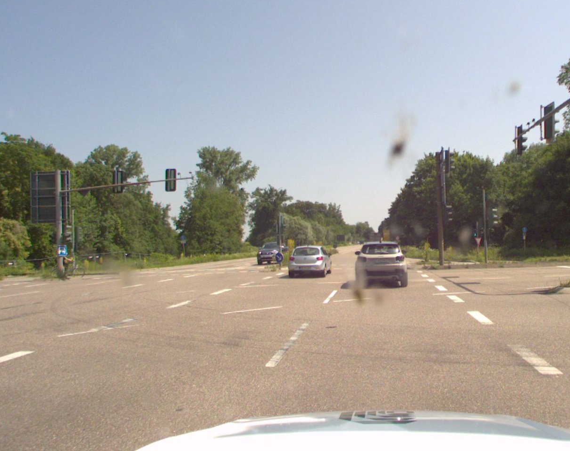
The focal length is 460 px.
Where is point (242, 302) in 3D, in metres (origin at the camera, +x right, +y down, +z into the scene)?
(-0.99, 2.02, 12.61)

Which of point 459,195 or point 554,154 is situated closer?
point 554,154

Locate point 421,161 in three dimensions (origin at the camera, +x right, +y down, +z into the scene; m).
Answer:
(22.20, -10.18, 70.49)

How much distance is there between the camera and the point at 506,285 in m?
13.9

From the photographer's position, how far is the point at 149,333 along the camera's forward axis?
8.54 m

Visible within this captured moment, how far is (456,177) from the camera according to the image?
171 ft

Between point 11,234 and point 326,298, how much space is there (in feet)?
205

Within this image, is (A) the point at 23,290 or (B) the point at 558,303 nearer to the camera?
(B) the point at 558,303

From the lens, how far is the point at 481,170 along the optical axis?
45581mm

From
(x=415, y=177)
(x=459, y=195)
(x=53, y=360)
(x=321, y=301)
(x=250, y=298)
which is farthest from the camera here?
(x=415, y=177)

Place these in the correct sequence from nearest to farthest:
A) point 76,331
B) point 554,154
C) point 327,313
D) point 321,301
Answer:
point 76,331, point 327,313, point 321,301, point 554,154

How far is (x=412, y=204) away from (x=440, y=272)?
4715 cm

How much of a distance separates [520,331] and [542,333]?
349 millimetres

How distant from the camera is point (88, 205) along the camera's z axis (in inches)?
3403

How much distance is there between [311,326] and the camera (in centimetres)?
830

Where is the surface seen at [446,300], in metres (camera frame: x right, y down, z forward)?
(4.14, 1.85, 10.92)

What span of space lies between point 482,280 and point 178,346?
41.6 ft

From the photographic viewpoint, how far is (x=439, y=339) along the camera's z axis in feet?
21.8

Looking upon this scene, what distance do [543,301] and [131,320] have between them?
29.9 feet

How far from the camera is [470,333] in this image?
6854 mm

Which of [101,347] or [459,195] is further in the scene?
[459,195]

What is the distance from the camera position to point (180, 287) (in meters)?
18.8

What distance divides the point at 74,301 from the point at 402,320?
1147 cm
